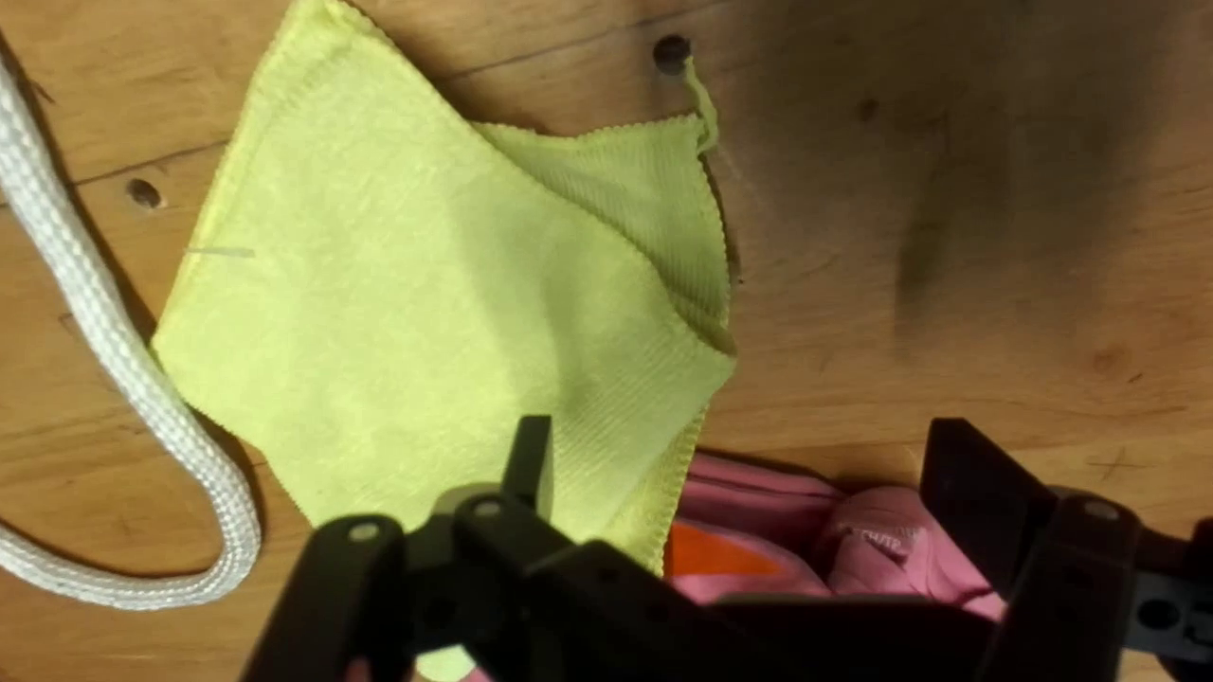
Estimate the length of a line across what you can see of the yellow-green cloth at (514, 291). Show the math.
Actual size ≈ 16.1 cm
Endpoints: (190, 242), (728, 324)
Size in the image = √((728 − 190)² + (324 − 242)²) = 544 px
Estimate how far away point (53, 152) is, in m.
0.20
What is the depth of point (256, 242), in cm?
19.8
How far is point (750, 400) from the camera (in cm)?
22.4
